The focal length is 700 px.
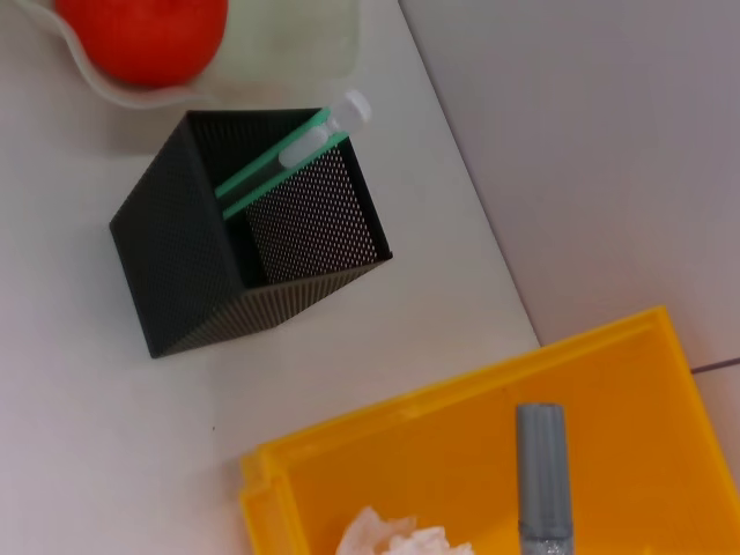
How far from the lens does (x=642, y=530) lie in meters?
0.414

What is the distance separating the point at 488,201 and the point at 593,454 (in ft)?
0.605

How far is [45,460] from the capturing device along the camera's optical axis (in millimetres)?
298

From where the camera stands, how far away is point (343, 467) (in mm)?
365

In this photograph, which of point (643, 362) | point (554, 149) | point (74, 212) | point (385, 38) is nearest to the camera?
point (74, 212)

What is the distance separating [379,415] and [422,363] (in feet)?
0.526

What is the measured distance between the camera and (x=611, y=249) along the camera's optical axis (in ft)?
1.412

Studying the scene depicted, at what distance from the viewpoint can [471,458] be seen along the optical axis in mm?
410

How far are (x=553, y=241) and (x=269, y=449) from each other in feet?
0.837

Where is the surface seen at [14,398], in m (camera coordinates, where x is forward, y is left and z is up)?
(0.299, 0.154, -0.050)

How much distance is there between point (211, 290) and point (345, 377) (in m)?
0.142

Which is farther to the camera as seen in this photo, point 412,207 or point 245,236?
point 412,207

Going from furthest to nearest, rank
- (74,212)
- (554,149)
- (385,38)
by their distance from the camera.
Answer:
(385,38), (554,149), (74,212)

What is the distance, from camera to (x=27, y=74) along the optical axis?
346mm

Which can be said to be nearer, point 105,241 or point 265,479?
point 265,479

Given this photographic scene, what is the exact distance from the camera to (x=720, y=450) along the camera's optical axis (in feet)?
1.335

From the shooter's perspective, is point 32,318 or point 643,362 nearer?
point 32,318

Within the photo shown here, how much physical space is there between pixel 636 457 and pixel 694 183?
0.159 metres

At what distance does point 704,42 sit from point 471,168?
17.8 cm

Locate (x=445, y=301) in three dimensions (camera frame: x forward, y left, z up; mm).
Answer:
(454, -44, -14)

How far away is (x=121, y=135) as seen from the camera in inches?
14.32

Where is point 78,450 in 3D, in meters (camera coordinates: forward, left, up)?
(0.306, 0.130, -0.074)

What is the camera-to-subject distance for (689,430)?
384 millimetres
